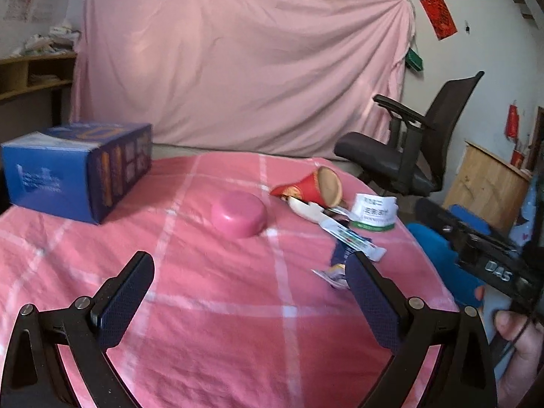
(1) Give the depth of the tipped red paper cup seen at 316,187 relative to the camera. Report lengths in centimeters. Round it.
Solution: approximately 26 centimeters
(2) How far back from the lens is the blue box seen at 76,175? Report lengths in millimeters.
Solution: approximately 160 millimeters
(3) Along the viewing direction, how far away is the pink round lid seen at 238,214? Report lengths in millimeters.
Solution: approximately 225 millimeters
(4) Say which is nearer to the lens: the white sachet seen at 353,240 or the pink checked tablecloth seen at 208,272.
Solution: the pink checked tablecloth
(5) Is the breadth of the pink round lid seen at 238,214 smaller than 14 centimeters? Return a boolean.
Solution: true
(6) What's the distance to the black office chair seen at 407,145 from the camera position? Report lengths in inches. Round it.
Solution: approximately 23 inches
